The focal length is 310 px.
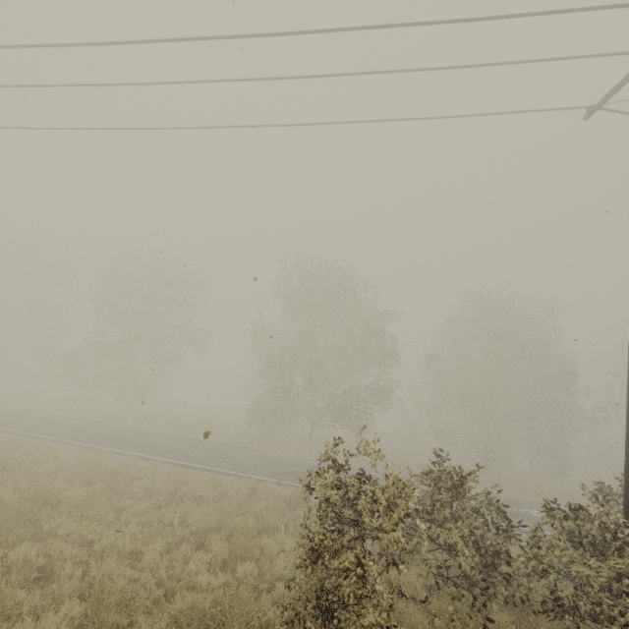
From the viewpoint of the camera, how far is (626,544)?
565 centimetres

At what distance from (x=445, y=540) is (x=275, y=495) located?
295 inches

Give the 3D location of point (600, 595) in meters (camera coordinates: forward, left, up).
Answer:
(4.84, -4.41, -4.32)

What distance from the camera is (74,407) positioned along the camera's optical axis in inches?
1068

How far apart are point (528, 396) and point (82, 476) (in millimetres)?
28093

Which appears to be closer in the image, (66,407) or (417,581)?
(417,581)

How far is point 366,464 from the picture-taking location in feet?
71.1

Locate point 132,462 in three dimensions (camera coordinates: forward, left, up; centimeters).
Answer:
(1327, 769, -624)

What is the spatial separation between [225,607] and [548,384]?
31.6m

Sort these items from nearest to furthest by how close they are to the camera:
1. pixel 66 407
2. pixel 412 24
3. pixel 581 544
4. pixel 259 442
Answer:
pixel 581 544, pixel 412 24, pixel 259 442, pixel 66 407

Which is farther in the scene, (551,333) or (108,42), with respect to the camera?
(551,333)

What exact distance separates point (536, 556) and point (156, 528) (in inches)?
320

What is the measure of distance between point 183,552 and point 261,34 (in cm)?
1101

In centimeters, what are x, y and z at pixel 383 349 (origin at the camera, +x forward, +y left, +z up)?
(2580, -568, -286)

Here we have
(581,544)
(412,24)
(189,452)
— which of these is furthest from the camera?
(189,452)

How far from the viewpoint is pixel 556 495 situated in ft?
66.8

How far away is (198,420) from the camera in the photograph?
30.1 m

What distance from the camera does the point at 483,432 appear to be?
2341cm

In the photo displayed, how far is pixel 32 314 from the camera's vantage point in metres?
34.9

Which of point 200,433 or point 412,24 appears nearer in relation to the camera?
point 412,24

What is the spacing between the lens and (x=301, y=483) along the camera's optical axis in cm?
463

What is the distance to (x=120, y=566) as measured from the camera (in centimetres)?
538
